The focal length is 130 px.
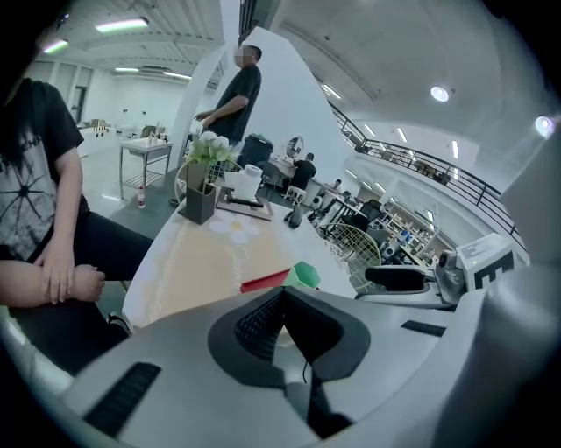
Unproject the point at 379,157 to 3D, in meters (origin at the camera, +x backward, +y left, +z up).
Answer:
(-4.134, -3.812, 2.583)

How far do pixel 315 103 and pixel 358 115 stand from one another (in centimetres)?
250.2

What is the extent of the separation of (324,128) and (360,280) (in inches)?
145.63

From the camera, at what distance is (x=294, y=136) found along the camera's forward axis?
9.629 ft

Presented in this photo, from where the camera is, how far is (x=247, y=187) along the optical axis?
0.499m

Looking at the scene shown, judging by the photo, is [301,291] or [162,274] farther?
[162,274]

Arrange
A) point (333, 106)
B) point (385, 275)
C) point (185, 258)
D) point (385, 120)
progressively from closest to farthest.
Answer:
point (385, 275) → point (185, 258) → point (385, 120) → point (333, 106)

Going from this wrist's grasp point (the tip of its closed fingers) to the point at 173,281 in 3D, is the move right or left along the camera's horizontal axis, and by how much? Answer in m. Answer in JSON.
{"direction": "left", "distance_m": 0.214}

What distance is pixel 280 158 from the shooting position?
121.22 inches

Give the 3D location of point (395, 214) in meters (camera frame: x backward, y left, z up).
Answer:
(-3.767, -4.006, 0.292)

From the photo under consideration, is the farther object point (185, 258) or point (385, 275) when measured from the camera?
point (185, 258)

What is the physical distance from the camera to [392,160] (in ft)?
12.643

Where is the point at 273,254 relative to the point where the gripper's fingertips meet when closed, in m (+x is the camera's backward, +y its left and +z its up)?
(-0.294, 0.030, -0.044)

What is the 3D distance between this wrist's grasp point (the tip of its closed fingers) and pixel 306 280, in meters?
0.176

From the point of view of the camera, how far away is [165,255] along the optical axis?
23.1 centimetres

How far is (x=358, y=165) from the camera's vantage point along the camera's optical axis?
461.2cm

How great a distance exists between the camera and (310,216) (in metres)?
1.890

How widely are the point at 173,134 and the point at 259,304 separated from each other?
8.712 feet

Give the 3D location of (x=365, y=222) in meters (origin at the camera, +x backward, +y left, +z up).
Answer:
(-2.439, -1.738, 0.009)

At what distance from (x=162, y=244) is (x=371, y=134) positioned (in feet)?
21.368

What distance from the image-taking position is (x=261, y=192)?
2.811 m

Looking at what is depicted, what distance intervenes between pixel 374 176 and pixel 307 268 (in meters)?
5.543

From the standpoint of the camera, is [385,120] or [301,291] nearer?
[301,291]

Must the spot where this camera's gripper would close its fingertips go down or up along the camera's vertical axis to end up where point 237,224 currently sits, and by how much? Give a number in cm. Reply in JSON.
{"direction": "up", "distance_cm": 4.9}

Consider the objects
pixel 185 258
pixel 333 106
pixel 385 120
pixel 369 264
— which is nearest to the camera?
pixel 185 258

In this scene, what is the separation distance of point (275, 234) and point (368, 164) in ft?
18.333

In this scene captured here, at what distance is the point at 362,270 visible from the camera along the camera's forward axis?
75.90 inches
